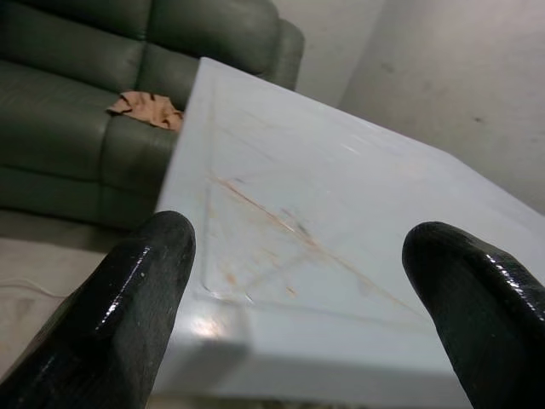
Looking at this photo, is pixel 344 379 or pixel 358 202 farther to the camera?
pixel 358 202

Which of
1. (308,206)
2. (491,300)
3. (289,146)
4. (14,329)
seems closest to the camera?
(491,300)

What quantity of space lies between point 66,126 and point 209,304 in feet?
2.96

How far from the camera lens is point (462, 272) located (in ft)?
0.25

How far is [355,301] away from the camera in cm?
22.9

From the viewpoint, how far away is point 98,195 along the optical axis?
39.20 inches

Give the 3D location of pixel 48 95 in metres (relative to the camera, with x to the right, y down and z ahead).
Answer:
(-0.633, -0.300, 0.948)

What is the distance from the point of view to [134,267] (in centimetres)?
6.7

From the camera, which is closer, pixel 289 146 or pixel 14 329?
pixel 289 146

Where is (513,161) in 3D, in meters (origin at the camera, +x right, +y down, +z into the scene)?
(0.651, -0.115, 0.934)

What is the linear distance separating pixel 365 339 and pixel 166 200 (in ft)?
0.52

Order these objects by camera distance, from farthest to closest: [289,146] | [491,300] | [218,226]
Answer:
[289,146] → [218,226] → [491,300]

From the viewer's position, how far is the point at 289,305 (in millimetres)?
201

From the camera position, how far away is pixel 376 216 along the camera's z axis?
1.213ft

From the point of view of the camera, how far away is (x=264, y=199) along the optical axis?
30.3 centimetres

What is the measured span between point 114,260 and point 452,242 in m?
0.08

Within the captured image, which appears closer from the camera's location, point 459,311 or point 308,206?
point 459,311

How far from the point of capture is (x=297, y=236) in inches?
10.68

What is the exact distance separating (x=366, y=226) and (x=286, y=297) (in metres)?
0.16

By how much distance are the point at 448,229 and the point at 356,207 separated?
11.18 inches

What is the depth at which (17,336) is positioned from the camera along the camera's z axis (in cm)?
78.8

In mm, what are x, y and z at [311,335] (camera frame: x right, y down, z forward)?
(19, 72, 188)

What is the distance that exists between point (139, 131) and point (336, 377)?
2.962 feet
